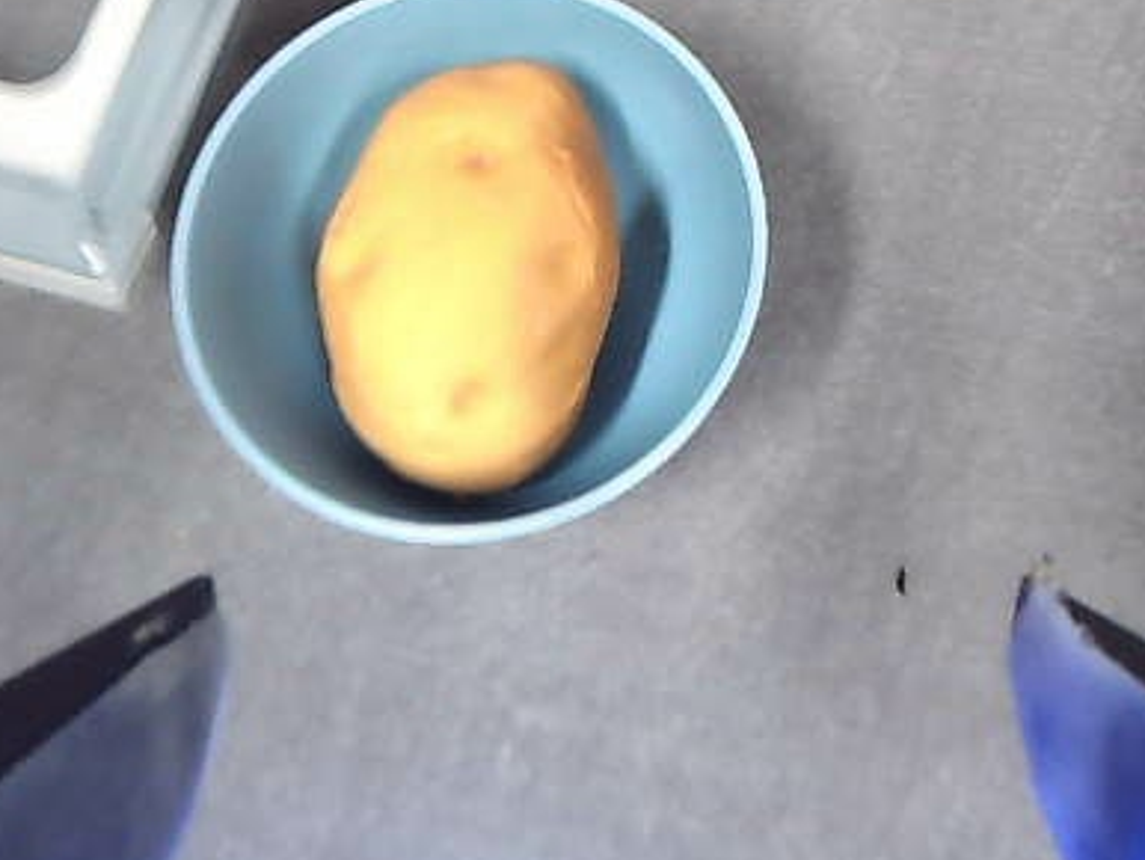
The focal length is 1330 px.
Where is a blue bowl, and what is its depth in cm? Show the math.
Location: (283, 149)
Endpoints: (173, 258), (763, 258)
Span in pixels = 763 − 173 = 590 px
True span ≈ 12.0 cm
Depth = focal length × true span ÷ span in pixels = 1330 × 12.0 ÷ 590 = 27.1 cm
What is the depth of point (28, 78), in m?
0.36
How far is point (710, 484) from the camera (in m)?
0.31
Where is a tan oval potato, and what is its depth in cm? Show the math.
Location: (467, 253)
Endpoints: (468, 69), (468, 490)
Span in pixels = 490 − 69 = 421 px
True span ≈ 9.0 cm
Depth = focal length × true span ÷ span in pixels = 1330 × 9.0 ÷ 421 = 28.4 cm
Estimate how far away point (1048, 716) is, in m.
0.11
